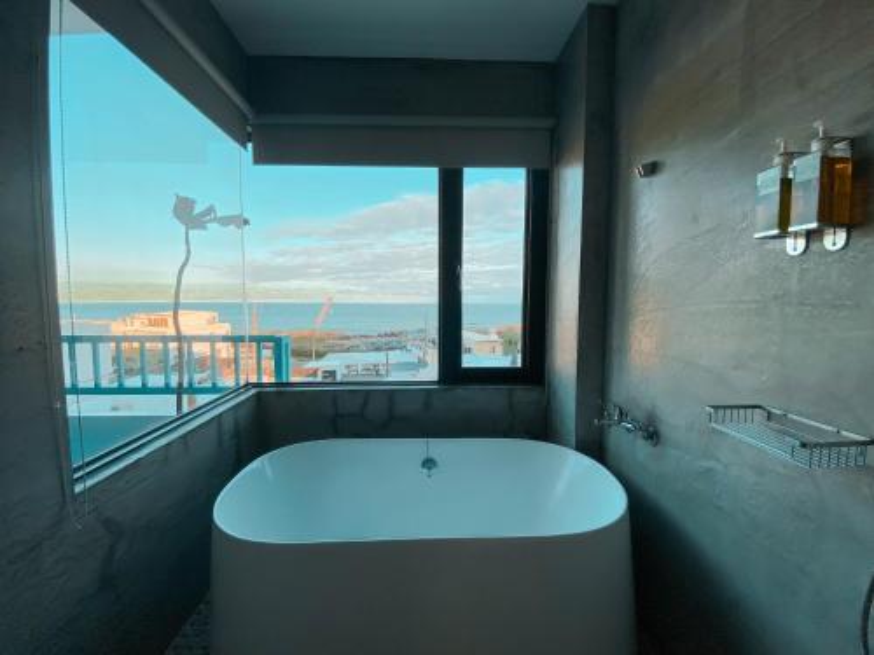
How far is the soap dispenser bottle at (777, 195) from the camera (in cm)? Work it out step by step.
Endpoints: (779, 139), (768, 239)
Physical size ~ 22.0 cm
Size in the image = sqrt((779 - 768)**2 + (239 - 139)**2) = 101 px
Focal length ~ 460 px
Depth = focal length * physical size / size in the image = 460 * 22.0 / 101 = 100.2 cm
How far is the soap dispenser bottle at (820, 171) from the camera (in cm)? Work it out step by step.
Endpoints: (822, 123), (816, 230)
Physical size ~ 20.7 cm
Size in the image = sqrt((822 - 816)**2 + (230 - 123)**2) = 107 px
Depth = focal length * physical size / size in the image = 460 * 20.7 / 107 = 89.0 cm
